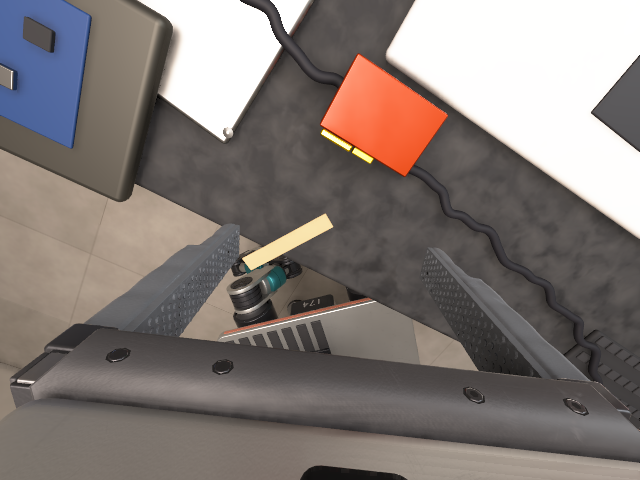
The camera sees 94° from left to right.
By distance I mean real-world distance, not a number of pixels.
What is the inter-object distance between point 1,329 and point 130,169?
1.802 m

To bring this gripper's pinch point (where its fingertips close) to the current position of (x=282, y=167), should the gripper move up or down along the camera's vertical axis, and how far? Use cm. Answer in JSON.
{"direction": "up", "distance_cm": 12.9}

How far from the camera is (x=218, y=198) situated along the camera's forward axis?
1.678 ft

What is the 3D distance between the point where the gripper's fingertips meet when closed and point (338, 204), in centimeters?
32.1

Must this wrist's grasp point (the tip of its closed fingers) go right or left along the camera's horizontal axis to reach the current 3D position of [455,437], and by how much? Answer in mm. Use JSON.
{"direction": "right", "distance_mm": 19}

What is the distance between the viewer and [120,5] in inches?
14.04

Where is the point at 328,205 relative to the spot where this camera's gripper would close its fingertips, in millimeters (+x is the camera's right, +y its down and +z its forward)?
(7, -69, 312)

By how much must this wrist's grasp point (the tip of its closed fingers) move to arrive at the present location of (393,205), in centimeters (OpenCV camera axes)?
(12.1, -6.9, 31.5)

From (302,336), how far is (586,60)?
0.788 metres

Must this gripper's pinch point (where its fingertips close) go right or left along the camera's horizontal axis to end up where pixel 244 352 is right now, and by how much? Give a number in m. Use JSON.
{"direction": "left", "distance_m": 0.027}

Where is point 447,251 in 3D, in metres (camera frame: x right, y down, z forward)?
(0.241, 0.022, 0.561)

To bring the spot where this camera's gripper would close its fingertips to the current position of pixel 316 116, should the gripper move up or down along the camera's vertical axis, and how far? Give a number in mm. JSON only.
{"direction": "up", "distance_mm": 201}

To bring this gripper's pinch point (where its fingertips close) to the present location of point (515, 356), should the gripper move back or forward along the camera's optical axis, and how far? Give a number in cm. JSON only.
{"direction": "back", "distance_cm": 10.2}

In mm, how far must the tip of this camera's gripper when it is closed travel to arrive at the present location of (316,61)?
350

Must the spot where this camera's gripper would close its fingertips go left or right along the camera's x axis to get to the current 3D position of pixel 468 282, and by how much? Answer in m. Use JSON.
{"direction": "right", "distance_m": 0.069}

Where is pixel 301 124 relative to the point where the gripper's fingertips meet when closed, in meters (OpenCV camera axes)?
(-0.037, -0.190, 0.259)

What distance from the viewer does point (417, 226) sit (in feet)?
1.770

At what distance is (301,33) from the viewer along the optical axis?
0.419 m

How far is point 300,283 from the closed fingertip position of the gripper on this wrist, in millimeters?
1257

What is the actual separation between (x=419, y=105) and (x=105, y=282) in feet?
5.218
